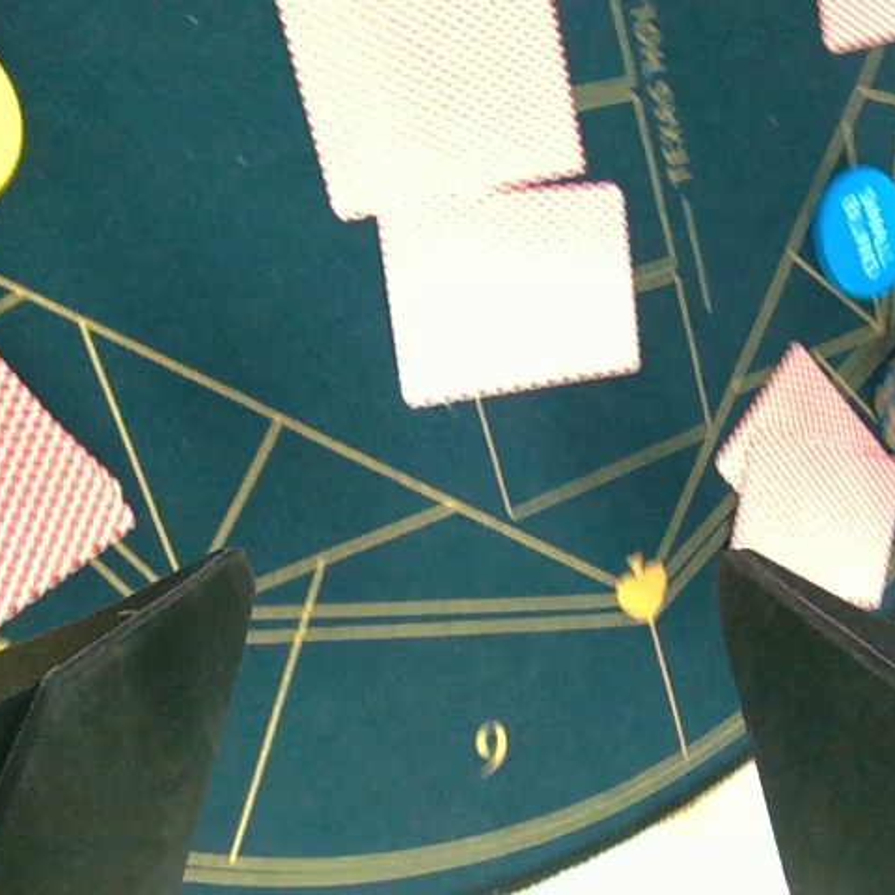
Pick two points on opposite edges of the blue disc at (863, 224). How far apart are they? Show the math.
Actual size ≈ 5.1 cm
Endpoints: (863, 168), (863, 297)
Apparent size = 297 - 168 = 129 px
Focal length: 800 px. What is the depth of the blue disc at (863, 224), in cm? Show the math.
Distance = focal length × actual size / apparent size = 800 × 5.1 / 129 = 31.6 cm
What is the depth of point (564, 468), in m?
0.276
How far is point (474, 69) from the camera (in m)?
0.248
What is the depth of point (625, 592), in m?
0.291
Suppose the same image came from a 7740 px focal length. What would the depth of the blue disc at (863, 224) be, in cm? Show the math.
Distance = focal length × actual size / apparent size = 7740 × 5.1 / 129 = 306.0 cm
